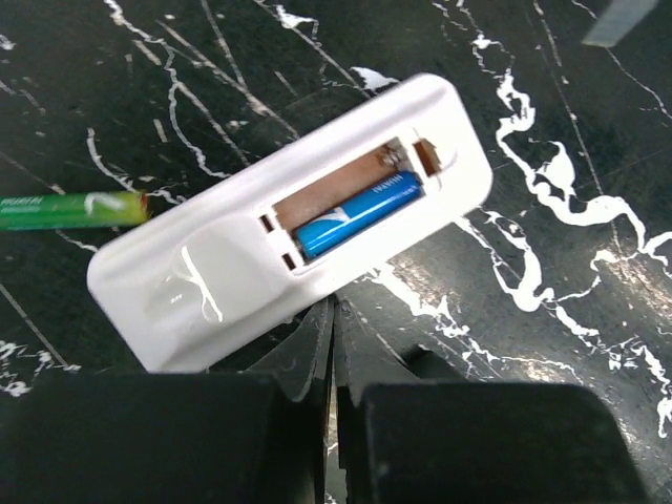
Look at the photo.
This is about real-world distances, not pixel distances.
(1) How long would a straight line from the spot at <156, 259> to the spot at <138, 216> be? Round it. Tell me briefly.
Solution: About 2 cm apart.
(2) From the camera, how far is the spot at <156, 259>? Round it. Tell me briefly.
Solution: 12 cm, roughly.
(3) What is the depth value of the spot at <138, 216>? Round it. Tell me briefly.
Solution: Roughly 13 cm.
(4) Does the gap between the lens and the spot at <191, 250> exceed 8.8 cm? Write 1 for yes and 0 for no.
Solution: 1
(5) Please determine how far apart the spot at <328, 108> and the spot at <191, 250> are. Round it. Tell me briefly.
Solution: About 7 cm, straight-line.
(6) The spot at <372, 155> is less than 8.3 cm from camera, true? Write 1 for yes and 0 for no.
Solution: 0
